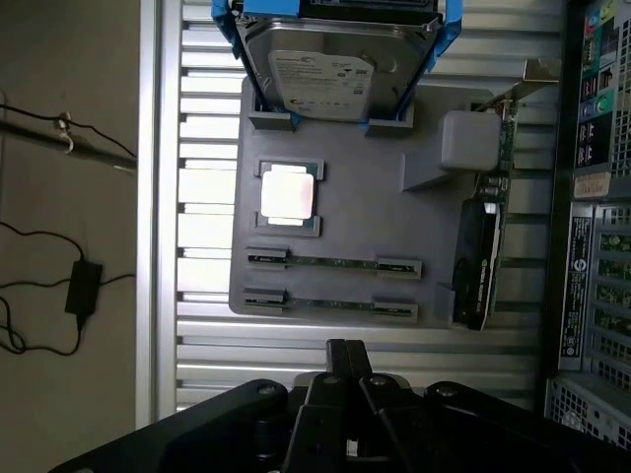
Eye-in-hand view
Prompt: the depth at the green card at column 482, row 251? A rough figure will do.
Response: 26 cm

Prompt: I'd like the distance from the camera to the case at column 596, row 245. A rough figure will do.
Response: 31 cm

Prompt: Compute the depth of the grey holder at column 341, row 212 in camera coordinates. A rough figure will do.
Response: 33 cm

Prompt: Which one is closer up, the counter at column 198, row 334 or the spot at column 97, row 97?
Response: the counter at column 198, row 334

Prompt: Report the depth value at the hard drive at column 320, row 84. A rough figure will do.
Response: 25 cm

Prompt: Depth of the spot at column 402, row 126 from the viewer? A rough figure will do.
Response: 29 cm

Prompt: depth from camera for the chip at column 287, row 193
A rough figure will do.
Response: 32 cm

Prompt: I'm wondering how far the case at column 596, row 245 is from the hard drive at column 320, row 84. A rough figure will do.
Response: 25 cm

